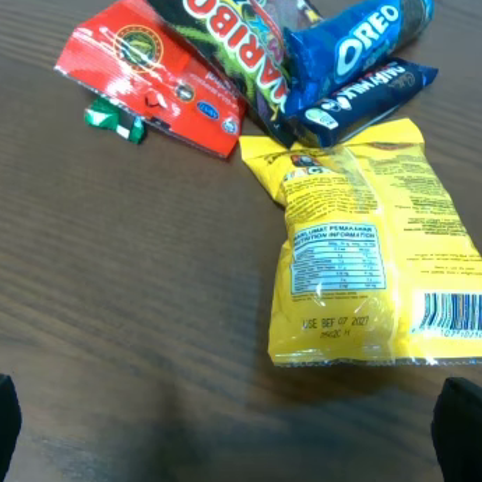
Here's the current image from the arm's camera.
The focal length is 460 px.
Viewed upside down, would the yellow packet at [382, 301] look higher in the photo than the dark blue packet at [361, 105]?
yes

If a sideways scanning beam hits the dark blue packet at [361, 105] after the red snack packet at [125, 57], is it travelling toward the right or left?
right

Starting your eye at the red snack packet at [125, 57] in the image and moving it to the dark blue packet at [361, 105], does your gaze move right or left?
right

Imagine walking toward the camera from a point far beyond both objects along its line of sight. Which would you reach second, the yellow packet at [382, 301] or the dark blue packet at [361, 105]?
the yellow packet

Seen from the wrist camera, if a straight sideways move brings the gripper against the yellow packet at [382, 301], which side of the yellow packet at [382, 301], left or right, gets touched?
left

